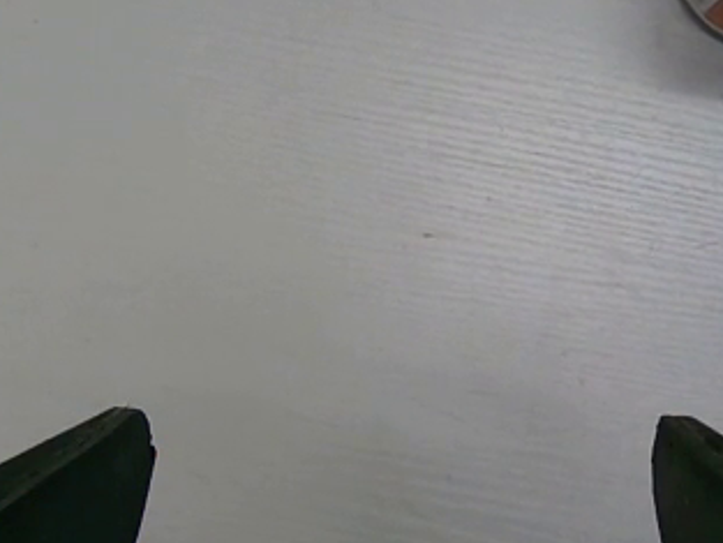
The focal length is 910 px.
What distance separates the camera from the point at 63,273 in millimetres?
346

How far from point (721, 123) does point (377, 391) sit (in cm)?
15.6

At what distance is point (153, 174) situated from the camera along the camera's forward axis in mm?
345

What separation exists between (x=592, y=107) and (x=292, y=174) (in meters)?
0.112

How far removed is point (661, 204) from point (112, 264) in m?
0.202

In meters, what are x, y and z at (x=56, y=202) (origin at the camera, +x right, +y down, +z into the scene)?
(-0.113, -0.025, 0.349)

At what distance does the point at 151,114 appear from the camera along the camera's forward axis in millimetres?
349

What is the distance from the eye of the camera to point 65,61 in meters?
0.356

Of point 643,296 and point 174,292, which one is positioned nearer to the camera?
point 643,296

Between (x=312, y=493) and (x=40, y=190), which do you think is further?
(x=40, y=190)

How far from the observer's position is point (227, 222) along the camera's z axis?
1.113ft

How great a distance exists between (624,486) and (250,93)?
197mm

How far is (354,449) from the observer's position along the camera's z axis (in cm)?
32.2

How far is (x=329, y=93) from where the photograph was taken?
0.340 metres

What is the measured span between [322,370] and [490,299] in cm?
6.6

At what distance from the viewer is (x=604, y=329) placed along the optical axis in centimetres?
31.6

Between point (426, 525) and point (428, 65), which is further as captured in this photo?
point (428, 65)

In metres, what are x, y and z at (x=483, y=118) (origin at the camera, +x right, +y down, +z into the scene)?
(0.045, -0.055, 0.331)

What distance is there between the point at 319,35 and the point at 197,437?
15.4 cm

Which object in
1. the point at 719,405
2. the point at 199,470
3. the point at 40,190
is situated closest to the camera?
the point at 719,405

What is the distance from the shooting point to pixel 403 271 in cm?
32.8

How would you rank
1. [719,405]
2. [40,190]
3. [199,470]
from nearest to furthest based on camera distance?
[719,405], [199,470], [40,190]

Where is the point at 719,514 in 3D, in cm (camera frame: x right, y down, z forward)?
(4.6, 3.1, 11.1)
